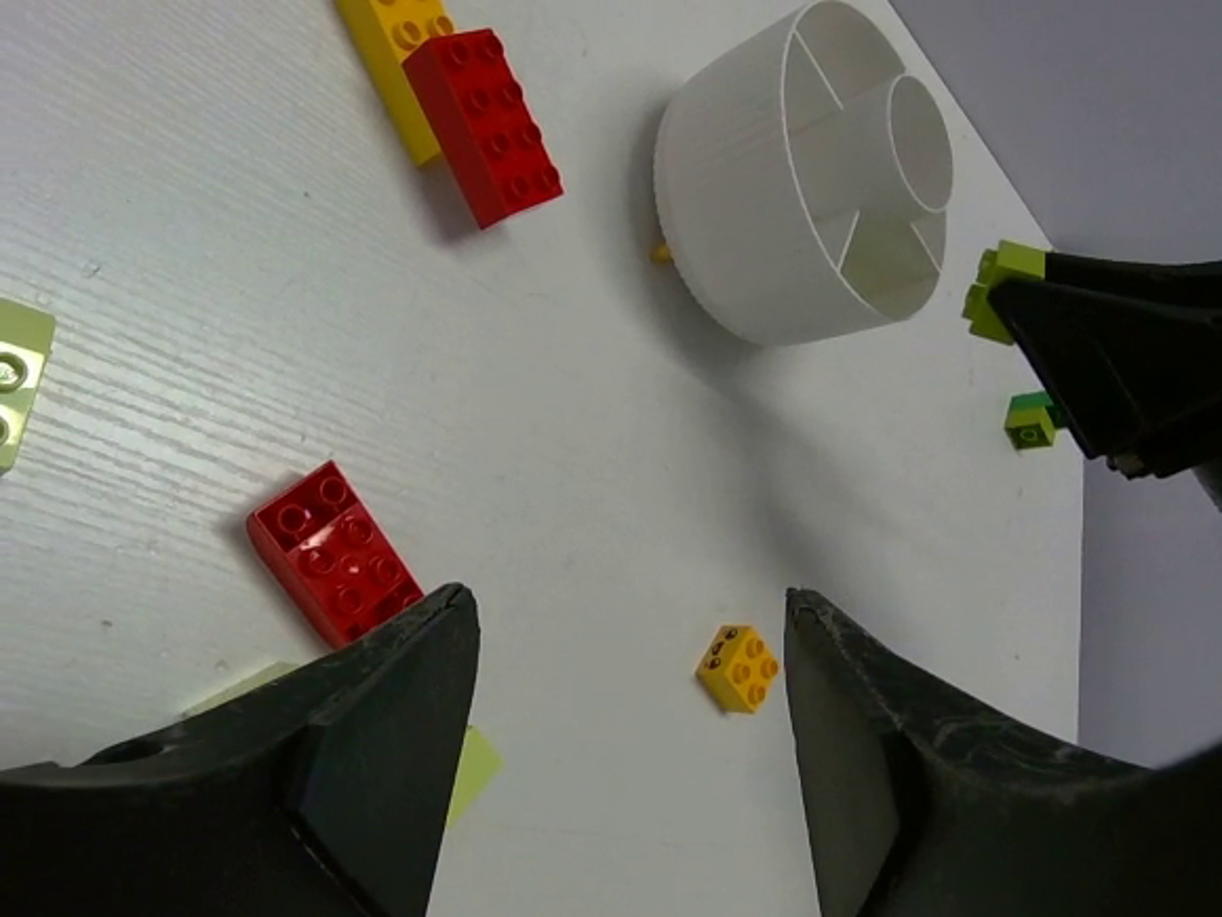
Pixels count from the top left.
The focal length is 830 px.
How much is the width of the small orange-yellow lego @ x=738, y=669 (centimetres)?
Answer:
The small orange-yellow lego @ x=738, y=669 has a width of 3.7 centimetres.
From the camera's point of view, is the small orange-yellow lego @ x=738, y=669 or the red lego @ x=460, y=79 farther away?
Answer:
Of the red lego @ x=460, y=79 and the small orange-yellow lego @ x=738, y=669, the camera is farther from the small orange-yellow lego.
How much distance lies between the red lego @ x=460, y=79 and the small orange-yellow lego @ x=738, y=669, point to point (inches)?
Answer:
The distance separating the red lego @ x=460, y=79 and the small orange-yellow lego @ x=738, y=669 is roughly 11.0 inches.
